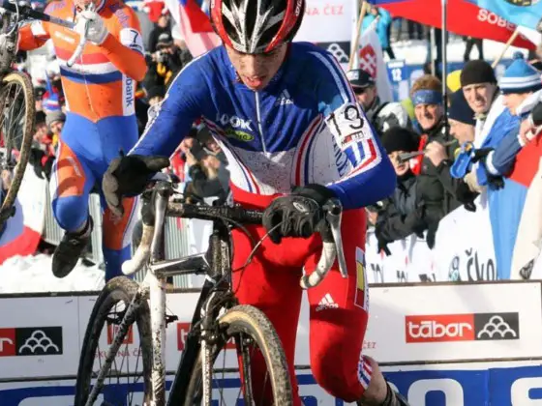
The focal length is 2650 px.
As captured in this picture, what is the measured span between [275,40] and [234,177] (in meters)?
1.62

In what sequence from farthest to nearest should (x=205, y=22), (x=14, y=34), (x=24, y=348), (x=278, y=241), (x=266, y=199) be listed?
(x=205, y=22) → (x=14, y=34) → (x=24, y=348) → (x=266, y=199) → (x=278, y=241)

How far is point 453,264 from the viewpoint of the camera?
19.7m

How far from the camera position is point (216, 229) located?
30.6ft

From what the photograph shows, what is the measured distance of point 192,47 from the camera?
2416 centimetres

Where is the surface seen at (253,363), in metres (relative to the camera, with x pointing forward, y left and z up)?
(9.44, 0.06, -0.57)

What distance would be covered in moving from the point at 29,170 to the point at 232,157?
19.4m

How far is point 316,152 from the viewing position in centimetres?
1062

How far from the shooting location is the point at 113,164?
945 centimetres

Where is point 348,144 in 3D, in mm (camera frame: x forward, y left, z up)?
(9872, -290, 218)

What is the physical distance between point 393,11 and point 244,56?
1569 centimetres

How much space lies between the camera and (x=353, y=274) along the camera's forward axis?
10.6 meters

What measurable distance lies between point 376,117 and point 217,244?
44.0ft

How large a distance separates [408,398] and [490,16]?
11.7 meters

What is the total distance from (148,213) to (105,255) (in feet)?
25.7

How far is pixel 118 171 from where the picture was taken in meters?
9.42

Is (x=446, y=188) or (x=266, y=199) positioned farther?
(x=446, y=188)

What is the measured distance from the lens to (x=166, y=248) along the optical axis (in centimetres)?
2480

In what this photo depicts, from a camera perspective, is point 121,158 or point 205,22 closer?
point 121,158

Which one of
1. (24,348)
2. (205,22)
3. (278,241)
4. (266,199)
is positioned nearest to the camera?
(278,241)

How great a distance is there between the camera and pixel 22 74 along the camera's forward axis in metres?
16.5

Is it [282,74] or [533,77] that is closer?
[282,74]

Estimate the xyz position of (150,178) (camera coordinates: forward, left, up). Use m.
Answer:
(9.69, 0.44, 0.09)
